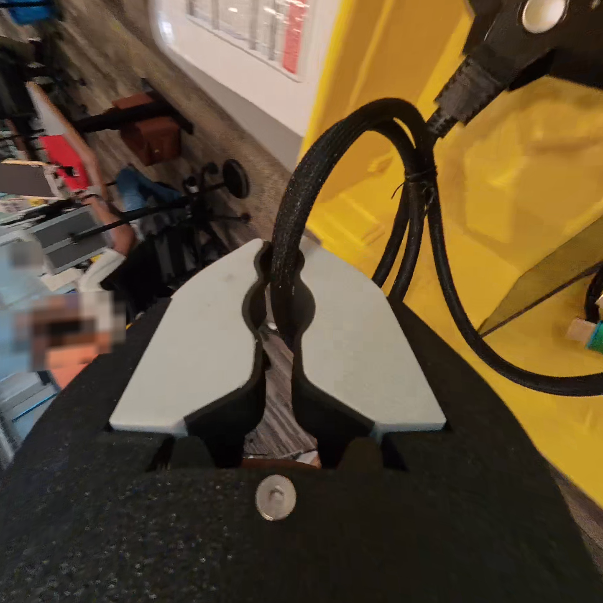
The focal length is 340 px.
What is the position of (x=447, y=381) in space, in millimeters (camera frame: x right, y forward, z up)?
(30, 76, -16)

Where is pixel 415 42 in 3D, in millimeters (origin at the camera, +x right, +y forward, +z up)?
(62, 177, 144)

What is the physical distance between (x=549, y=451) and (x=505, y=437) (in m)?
0.174

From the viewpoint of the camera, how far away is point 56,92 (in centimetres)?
347.5

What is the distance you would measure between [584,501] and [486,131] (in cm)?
183.5

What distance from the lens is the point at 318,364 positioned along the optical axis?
0.253 feet

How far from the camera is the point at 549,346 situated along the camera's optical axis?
8.90 inches

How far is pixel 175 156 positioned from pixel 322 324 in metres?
2.587

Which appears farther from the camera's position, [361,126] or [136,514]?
[361,126]

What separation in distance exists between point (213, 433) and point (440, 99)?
16.0 centimetres

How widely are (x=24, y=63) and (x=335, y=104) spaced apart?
13.259 ft

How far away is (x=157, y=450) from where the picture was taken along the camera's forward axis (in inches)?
2.40

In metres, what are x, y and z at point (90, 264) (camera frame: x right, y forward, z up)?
(-1.105, 1.661, 0.198)

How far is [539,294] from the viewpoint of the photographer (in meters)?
0.217

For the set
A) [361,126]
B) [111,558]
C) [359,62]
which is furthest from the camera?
[359,62]

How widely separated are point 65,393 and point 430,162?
0.469ft

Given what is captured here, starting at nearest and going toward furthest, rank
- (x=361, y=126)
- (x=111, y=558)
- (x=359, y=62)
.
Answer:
(x=111, y=558) → (x=361, y=126) → (x=359, y=62)

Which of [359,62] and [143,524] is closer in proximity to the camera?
[143,524]

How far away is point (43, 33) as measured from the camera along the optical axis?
2.888 meters

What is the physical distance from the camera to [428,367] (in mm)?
78

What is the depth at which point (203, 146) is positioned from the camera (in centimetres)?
204.6

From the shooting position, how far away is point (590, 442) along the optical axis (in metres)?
0.207
